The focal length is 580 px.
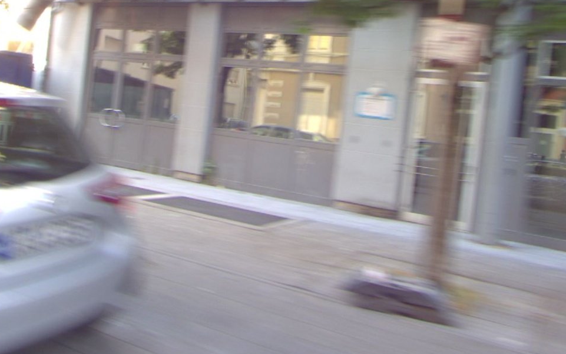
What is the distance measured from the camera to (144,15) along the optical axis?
39.6 feet

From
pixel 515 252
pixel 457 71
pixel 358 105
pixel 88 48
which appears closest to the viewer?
pixel 457 71

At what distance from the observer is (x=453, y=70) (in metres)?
5.16

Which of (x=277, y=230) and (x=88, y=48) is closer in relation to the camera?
(x=277, y=230)

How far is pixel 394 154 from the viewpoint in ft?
31.8

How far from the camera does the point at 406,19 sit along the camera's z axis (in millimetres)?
9516

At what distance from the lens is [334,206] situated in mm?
10312

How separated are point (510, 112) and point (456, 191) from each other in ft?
11.1

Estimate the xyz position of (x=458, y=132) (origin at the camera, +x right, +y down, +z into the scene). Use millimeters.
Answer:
(1571, -398, 5394)

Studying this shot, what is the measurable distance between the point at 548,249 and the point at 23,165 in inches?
310

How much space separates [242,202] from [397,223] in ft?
8.19

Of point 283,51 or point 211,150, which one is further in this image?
point 283,51

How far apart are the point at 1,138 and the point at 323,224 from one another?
19.7ft

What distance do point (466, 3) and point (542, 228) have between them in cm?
488

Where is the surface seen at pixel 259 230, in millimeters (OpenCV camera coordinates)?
(-315, 642, 7425)

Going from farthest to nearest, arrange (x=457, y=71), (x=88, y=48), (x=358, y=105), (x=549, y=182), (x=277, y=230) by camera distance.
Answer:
(x=88, y=48) > (x=549, y=182) > (x=358, y=105) > (x=277, y=230) > (x=457, y=71)

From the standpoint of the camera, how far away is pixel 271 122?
10842mm

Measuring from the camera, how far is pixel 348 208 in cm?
1009

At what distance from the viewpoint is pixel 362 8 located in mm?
5195

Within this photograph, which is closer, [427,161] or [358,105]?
[358,105]

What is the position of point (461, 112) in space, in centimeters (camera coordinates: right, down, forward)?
(160, -57, 539)

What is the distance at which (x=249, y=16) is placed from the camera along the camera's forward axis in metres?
10.9

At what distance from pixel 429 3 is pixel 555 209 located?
22.3ft
